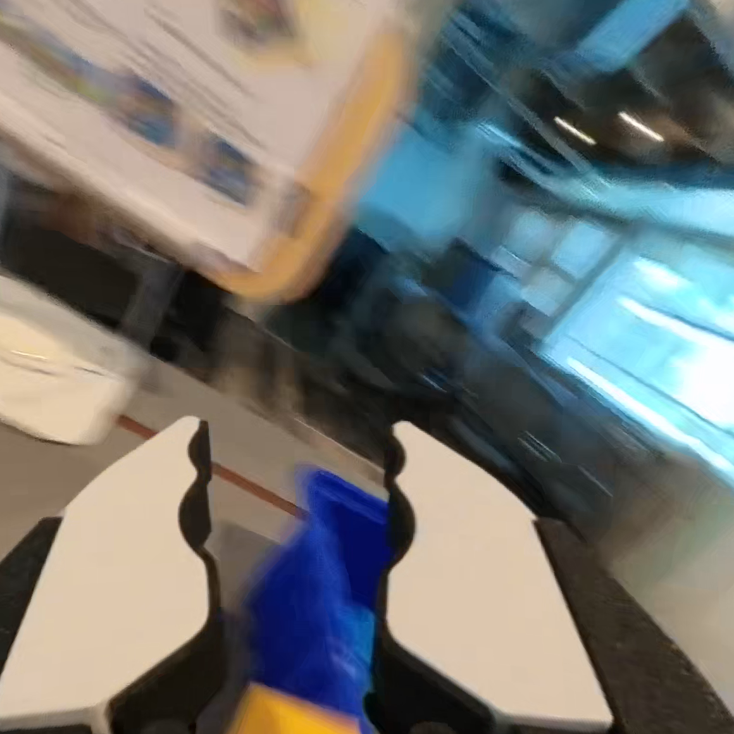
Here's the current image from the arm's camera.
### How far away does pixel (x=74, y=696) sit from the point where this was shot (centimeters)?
5.1 cm.

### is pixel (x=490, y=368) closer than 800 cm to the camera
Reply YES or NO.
YES.

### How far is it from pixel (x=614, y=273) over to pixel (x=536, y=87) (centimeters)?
208.1 cm.

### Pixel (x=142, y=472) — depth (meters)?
0.096 m.

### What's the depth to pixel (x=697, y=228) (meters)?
5.159 m.

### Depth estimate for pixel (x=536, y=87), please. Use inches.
169.8 in.

